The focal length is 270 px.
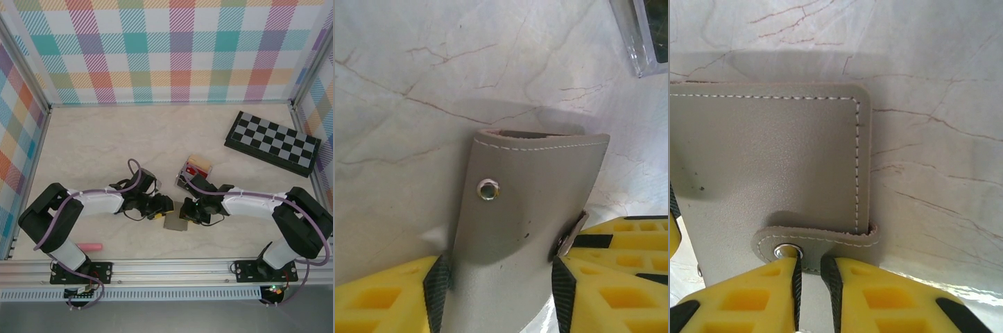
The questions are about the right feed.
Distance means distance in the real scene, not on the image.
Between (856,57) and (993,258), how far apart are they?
0.066m

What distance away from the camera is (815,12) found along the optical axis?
6.9 cm

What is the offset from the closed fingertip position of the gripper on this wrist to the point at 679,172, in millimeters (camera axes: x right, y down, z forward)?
(-52, -33, 4)

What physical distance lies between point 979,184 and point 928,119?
0.021 meters

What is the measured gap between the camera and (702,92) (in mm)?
77

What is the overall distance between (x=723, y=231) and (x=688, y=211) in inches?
0.71

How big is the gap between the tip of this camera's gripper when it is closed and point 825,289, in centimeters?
1.2

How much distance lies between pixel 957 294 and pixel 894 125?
2.28 inches

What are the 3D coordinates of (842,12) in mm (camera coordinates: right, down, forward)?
(2, -38, 67)

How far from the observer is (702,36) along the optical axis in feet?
0.282

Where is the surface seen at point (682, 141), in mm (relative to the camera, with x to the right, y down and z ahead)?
(-52, -8, 88)

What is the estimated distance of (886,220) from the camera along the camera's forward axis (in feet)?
0.288

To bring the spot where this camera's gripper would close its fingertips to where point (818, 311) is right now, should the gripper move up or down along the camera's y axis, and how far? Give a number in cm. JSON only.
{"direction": "down", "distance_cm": 2.1}

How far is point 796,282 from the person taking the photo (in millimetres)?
84

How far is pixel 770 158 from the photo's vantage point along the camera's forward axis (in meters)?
0.079

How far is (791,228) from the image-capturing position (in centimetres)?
8.8

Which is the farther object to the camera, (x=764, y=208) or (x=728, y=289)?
(x=764, y=208)

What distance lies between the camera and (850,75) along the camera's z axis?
0.073m

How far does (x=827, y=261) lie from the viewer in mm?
87

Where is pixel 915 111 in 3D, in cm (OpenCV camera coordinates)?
(2.0, -1.4, 7.0)

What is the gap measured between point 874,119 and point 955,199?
3.1 cm

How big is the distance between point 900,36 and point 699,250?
0.369 ft

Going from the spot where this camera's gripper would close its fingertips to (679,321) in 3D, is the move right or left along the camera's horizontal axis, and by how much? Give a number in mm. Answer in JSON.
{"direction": "left", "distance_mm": 25}

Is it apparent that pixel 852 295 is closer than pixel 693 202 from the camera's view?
Yes
